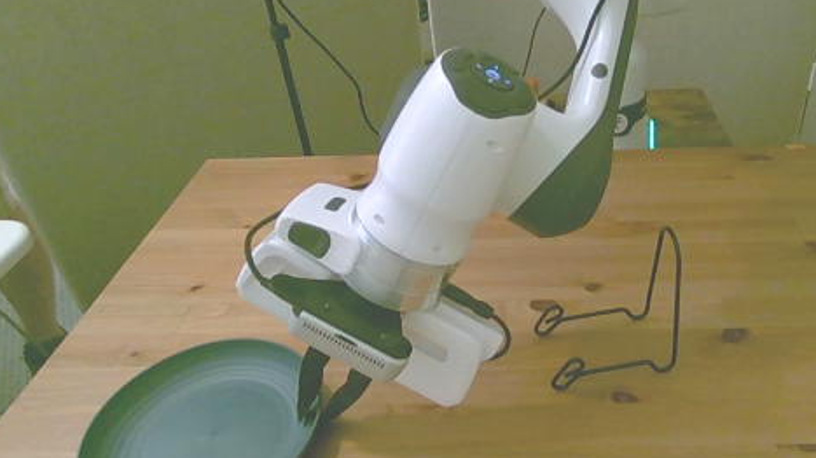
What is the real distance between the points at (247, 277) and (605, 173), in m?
0.29
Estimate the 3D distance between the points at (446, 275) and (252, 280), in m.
0.16
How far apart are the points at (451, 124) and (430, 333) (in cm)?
17.3
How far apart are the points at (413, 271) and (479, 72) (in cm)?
14.1
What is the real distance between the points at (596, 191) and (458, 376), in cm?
17.7
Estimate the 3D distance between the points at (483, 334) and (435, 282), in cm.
6.5
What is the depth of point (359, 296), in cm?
49.6
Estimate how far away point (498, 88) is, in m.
0.43
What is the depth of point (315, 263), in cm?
49.4
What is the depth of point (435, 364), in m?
0.52
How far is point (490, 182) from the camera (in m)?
0.44
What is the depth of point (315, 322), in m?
0.53
